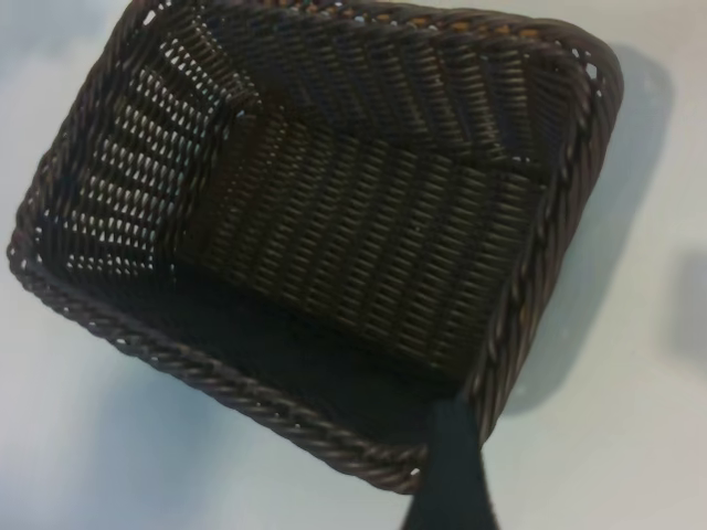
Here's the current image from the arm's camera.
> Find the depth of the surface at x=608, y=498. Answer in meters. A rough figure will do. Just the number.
0.26
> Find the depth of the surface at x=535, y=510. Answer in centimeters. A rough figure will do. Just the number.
27
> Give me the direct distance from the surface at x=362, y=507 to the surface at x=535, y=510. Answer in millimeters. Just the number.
94
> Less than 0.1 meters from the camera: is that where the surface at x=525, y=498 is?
no
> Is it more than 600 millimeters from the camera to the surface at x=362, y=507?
no
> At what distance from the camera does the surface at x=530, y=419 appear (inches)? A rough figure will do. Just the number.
11
